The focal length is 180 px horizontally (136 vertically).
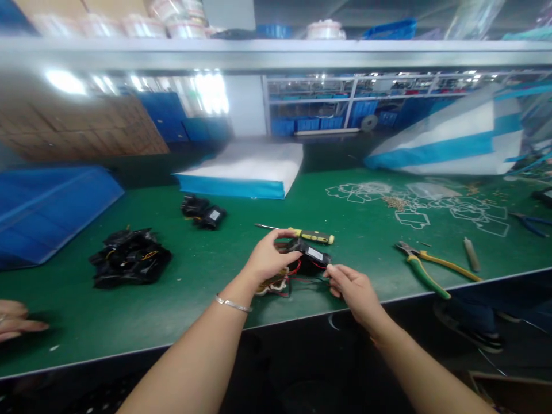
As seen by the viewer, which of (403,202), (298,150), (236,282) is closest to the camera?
(236,282)

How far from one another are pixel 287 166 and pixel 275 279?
48.7 centimetres

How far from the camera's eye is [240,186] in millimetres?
614

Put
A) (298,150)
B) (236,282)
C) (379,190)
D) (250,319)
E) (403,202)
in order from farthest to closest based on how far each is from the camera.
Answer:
(298,150)
(379,190)
(403,202)
(250,319)
(236,282)

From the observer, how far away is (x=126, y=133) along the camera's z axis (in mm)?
1903

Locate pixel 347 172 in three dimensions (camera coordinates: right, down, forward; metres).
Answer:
(0.323, -0.207, 0.815)

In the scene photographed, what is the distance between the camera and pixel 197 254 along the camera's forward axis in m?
0.430

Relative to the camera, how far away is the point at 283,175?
1.945 feet

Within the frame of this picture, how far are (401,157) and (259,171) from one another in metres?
0.571

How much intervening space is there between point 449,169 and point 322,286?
28.77 inches

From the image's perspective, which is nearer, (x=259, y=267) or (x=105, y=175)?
(x=259, y=267)

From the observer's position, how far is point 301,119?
3.872 metres

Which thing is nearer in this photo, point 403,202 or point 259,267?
point 259,267

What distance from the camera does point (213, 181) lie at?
2.063 ft

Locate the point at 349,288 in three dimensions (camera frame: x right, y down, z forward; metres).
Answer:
(0.114, 0.168, 0.277)

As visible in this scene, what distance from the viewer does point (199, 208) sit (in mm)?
551

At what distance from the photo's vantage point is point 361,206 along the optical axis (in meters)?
0.571

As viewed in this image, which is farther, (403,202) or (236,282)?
(403,202)

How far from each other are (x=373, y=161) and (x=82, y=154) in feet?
8.815

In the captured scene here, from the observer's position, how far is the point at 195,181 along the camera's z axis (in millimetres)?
648

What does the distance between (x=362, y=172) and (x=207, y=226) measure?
0.711 m

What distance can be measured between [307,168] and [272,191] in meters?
4.005

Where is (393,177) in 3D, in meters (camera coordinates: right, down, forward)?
(0.486, -0.163, 0.739)
